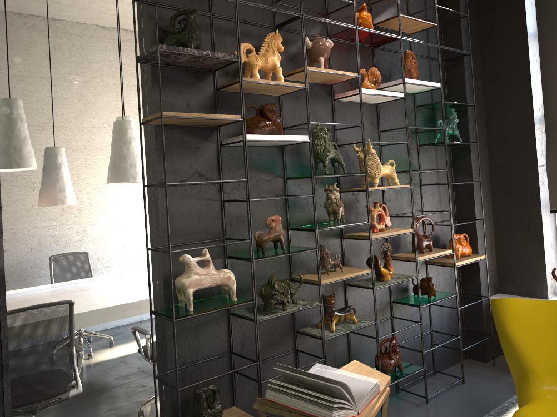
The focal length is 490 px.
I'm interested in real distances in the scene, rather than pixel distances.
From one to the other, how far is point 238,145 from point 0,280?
145cm

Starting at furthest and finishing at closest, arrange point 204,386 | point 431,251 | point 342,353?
point 431,251 → point 342,353 → point 204,386

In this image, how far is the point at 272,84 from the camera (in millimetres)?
2847

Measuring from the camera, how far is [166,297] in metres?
2.72

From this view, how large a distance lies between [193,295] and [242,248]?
0.41 metres

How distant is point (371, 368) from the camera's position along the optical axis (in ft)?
9.46

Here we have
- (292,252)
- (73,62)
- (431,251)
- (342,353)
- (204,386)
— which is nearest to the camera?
(73,62)

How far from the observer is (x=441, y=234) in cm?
437

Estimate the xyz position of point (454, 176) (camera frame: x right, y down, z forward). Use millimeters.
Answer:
(1618, -297, 4515)

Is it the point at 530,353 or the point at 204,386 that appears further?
the point at 530,353

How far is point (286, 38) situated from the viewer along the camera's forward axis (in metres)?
3.27

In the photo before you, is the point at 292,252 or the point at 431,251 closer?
the point at 292,252

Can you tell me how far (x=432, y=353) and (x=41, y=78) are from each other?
11.8 feet

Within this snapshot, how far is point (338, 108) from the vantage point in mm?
3578

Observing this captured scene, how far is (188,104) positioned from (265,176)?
685 mm

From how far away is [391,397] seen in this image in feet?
12.8

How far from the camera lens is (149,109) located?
2706mm

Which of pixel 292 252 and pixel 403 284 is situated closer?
pixel 292 252

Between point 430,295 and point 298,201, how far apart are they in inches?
54.9

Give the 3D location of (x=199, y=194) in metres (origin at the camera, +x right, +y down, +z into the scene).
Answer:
(-0.46, -0.08, 2.85)

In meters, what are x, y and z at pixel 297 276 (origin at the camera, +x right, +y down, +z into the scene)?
(0.13, 0.45, 3.30)

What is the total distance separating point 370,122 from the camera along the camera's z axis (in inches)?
149

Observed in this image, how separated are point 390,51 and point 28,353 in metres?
3.29
